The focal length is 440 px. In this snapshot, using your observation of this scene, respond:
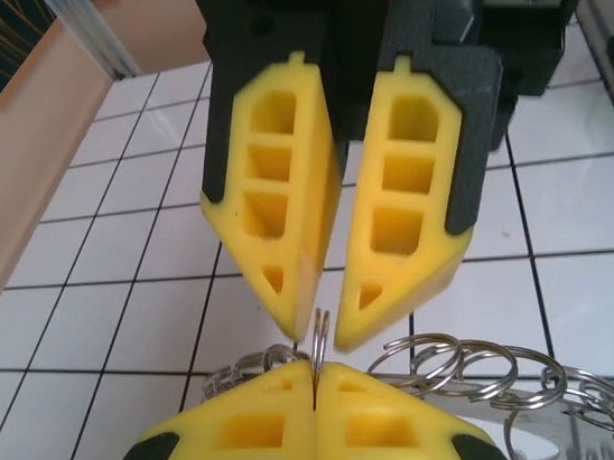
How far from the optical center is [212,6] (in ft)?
0.376

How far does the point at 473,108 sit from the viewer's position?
0.304 feet

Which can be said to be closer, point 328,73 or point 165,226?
point 328,73

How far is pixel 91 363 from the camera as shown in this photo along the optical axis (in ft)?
1.467

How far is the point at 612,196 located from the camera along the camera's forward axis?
371 mm

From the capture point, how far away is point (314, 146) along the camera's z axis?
0.105 metres

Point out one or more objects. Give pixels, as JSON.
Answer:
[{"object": "keyring", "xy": [491, 367]}]

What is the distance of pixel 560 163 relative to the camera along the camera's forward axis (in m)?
0.404

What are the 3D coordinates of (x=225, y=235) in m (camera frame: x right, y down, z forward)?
(-0.019, 0.001, 0.104)

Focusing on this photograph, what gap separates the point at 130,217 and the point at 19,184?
0.214 meters

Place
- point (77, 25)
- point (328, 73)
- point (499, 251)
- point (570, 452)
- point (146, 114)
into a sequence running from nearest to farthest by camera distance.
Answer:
point (328, 73) < point (570, 452) < point (499, 251) < point (146, 114) < point (77, 25)

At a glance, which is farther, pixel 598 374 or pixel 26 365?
pixel 26 365

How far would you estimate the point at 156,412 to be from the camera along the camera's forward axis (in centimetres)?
39.4

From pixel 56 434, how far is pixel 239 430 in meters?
0.435

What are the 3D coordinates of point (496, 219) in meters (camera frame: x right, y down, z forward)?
(0.170, -0.009, 0.394)

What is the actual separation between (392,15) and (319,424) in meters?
0.085

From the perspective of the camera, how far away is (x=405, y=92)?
3.78 inches

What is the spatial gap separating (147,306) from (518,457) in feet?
1.180
